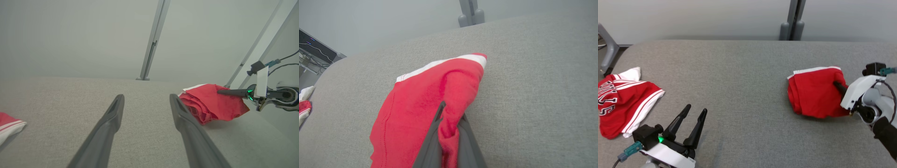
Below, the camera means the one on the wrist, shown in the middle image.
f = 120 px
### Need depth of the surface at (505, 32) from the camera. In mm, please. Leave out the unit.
235

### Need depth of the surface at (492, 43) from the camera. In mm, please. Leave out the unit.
228

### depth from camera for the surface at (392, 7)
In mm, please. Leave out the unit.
508

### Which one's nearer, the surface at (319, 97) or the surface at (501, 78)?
surface at (501, 78)

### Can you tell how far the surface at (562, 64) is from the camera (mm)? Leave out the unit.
163

